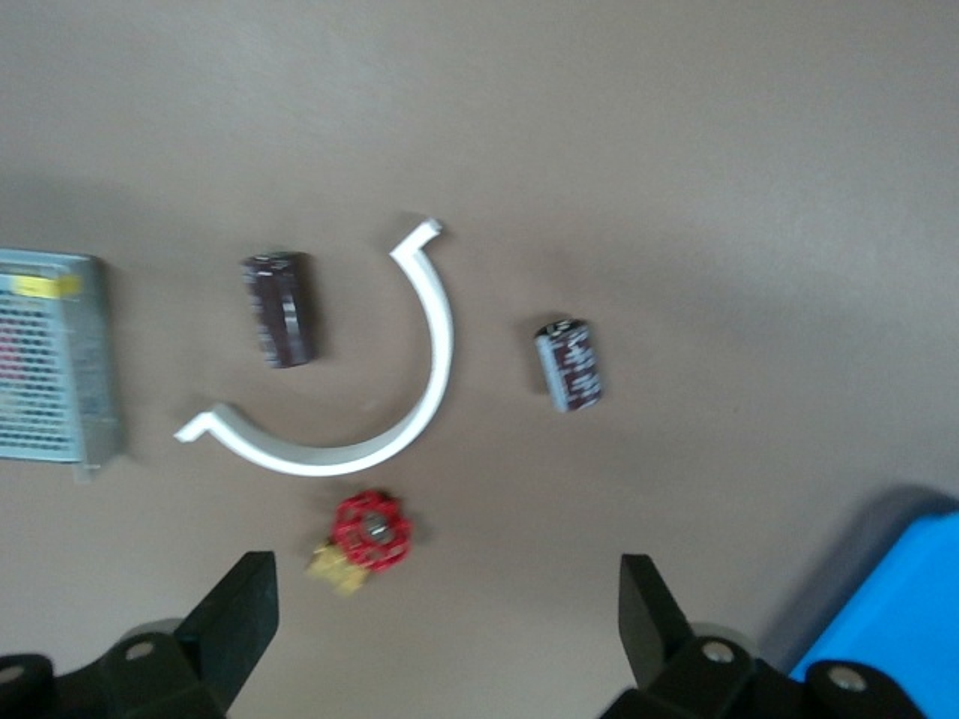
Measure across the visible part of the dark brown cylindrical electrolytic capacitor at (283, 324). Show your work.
Real size: about 6.3 cm
Endpoints: (273, 254), (290, 366)
Apparent size = sqrt((290 - 273)^2 + (366 - 254)^2) = 113 px
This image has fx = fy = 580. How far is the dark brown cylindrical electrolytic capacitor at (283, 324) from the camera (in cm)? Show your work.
Distance from the camera = focal length * real size / apparent size = 580 * 6.3 / 113 = 32.3 cm
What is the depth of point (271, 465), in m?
0.35
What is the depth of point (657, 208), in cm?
32.2
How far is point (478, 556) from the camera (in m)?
0.40
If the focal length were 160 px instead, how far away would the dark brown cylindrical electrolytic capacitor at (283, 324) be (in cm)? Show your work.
Distance from the camera = focal length * real size / apparent size = 160 * 6.3 / 113 = 8.9 cm
